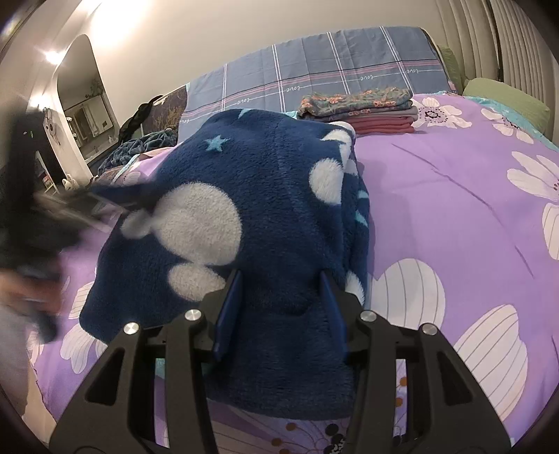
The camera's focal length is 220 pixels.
The estimated depth of the quilt @ <454, 217> from the camera is 5.4 in.
When the spot at pixel <135, 295> and the spot at pixel <310, 155> are compared by distance to the camera, the closer is the spot at pixel <135, 295>.
Relative to the camera, the spot at pixel <413, 342> sits at a depth of 2.4 in.
The spot at pixel <190, 123> appears at a camera distance of 39.8 in.
The camera sees the spot at pixel <302, 345> at a depth of 3.6 in.
